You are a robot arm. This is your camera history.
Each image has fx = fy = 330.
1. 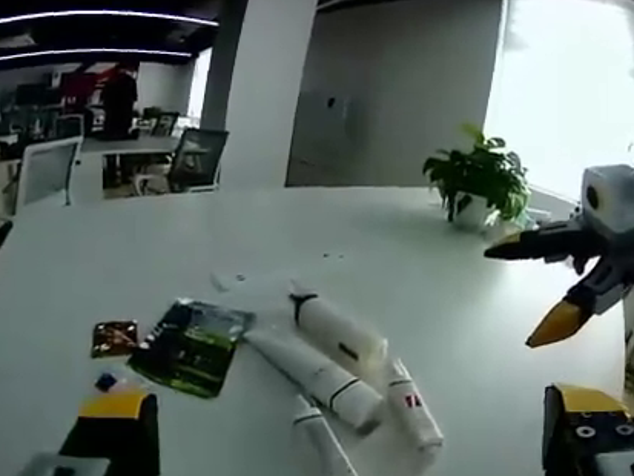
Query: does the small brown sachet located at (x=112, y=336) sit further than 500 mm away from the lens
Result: no
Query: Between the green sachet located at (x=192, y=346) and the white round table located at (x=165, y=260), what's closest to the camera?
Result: Going with the green sachet.
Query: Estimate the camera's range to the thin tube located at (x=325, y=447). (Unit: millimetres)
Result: Close to 223 mm.
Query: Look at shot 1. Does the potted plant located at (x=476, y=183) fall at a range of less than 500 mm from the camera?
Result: no
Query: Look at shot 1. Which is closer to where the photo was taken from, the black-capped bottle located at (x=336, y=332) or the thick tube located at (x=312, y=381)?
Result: Should be the thick tube.
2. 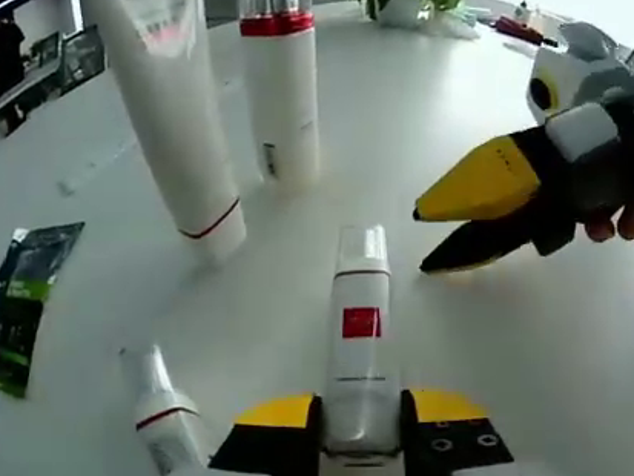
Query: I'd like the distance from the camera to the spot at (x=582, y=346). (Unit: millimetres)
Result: Approximately 139 mm.
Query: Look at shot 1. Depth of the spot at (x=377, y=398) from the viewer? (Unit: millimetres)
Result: It's roughly 280 mm from the lens.
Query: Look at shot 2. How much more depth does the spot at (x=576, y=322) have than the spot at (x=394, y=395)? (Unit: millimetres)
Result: Looks like 49 mm.
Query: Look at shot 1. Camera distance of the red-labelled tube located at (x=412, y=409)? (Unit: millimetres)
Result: About 265 mm from the camera.
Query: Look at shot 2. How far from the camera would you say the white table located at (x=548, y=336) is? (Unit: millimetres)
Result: 147 mm, roughly.
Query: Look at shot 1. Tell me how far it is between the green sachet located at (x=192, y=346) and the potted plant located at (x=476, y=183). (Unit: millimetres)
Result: I'd say 958 mm.
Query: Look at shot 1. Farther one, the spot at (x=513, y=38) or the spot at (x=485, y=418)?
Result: That's the spot at (x=513, y=38).
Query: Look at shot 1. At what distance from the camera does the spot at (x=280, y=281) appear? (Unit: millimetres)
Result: That's 535 mm.
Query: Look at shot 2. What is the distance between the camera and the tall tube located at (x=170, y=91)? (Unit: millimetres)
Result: 118 mm or so.
